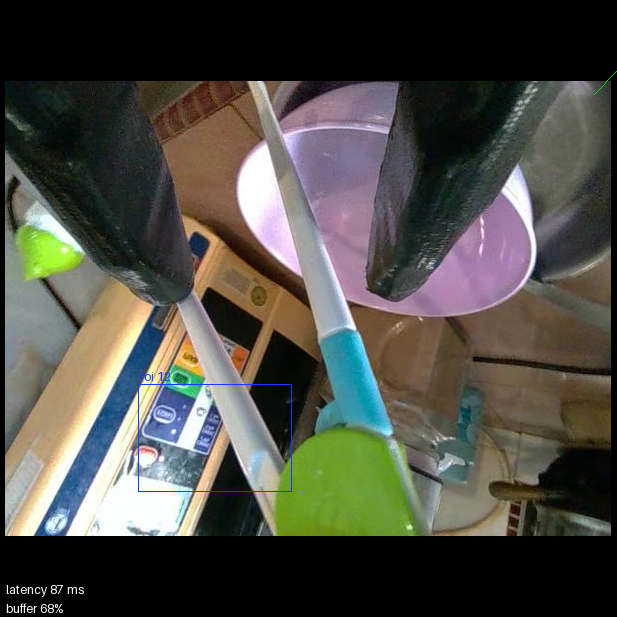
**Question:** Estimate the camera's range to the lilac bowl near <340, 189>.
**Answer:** approximately 24.1 cm

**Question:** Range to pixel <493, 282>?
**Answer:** approximately 19.1 cm

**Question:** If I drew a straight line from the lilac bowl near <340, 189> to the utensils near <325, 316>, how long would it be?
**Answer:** approximately 18.7 cm

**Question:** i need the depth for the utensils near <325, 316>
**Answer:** approximately 7.2 cm

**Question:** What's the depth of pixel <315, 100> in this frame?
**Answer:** approximately 15.3 cm

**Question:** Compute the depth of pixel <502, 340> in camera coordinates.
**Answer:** approximately 38.4 cm

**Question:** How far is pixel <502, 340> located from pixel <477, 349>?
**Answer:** approximately 4.3 cm

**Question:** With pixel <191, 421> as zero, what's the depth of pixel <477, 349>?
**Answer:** approximately 10.0 cm

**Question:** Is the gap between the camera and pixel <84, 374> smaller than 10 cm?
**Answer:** no

